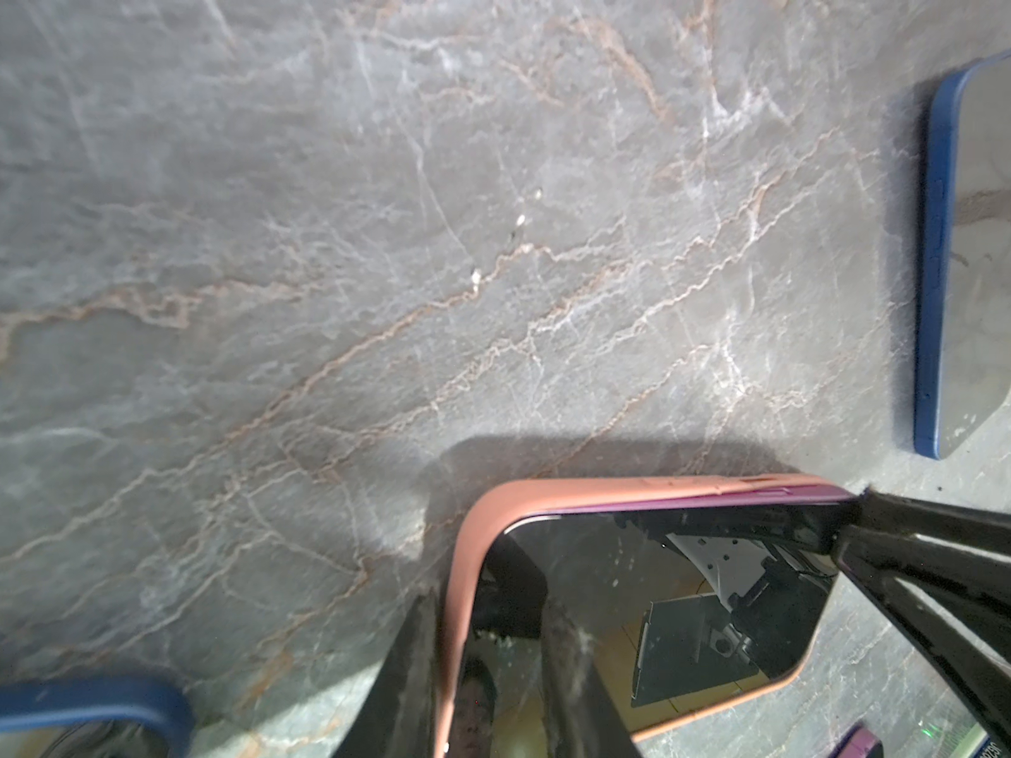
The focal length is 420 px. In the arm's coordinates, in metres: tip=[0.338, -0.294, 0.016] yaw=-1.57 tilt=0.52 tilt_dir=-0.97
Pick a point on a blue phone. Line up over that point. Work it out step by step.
Blue phone: at (992, 101)
Going straight down, the gripper lands at: (487, 618)
Error right in the image ≈ 0.195 m
Error up in the image ≈ 0.130 m
Image right, in the arm's axes = (cos(yaw), sin(yaw)) = (cos(-1.57), sin(-1.57)) = (0.001, -1.000)
Image up, in the arm's axes = (-sin(yaw), cos(yaw)) = (1.000, 0.001)
Move = error right × image right + error up × image up = 0.195 × (0.001, -1.000) + 0.130 × (1.000, 0.001) = (0.130, -0.195) m
Goal = tip + move = (0.338, -0.294) + (0.130, -0.195) = (0.468, -0.489) m
Length of the move = √(0.130² + (-0.195)²) = 0.234 m
Lined up before moving (within 0.02 m)? 0.234 ≥ 0.02, so no
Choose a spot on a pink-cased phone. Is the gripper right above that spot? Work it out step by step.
Pink-cased phone: at (517, 501)
Going straight down, the gripper lands at: (487, 618)
Error right in the image ≈ 0.007 m
Error up in the image ≈ 0.025 m
Image right, in the arm's axes = (cos(yaw), sin(yaw)) = (cos(-1.57), sin(-1.57)) = (0.001, -1.000)
Image up, in the arm's axes = (-sin(yaw), cos(yaw)) = (1.000, 0.001)
Move = error right × image right + error up × image up = 0.007 × (0.001, -1.000) + 0.025 × (1.000, 0.001) = (0.025, -0.007) m
Goal = tip + move = (0.338, -0.294) + (0.025, -0.007) = (0.363, -0.301) m
Length of the move = √(0.025² + (-0.007)²) = 0.026 m
Lined up (within 0.02 m)? 0.026 ≥ 0.02, so no
